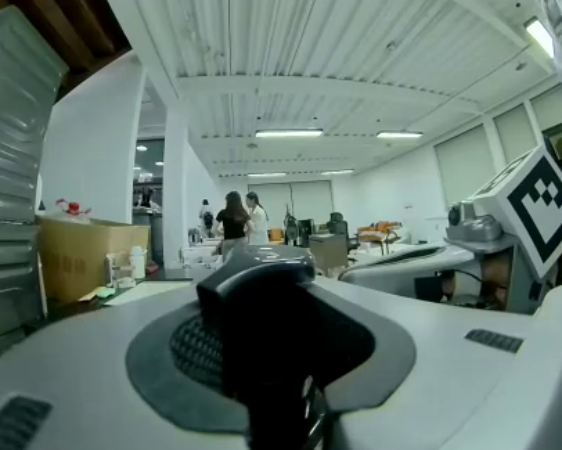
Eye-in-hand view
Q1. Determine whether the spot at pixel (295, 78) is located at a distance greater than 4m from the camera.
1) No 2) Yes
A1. 1)

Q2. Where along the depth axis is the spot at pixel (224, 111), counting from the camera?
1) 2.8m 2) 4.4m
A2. 1)

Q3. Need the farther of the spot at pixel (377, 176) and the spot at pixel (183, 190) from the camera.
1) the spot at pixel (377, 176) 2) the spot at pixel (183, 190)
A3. 1)

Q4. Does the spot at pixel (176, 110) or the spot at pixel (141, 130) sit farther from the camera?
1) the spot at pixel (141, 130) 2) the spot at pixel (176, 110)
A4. 1)

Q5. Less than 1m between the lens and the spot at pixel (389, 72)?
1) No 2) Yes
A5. 1)

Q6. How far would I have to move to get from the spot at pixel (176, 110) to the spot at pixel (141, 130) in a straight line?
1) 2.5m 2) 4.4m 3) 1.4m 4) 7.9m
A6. 2)

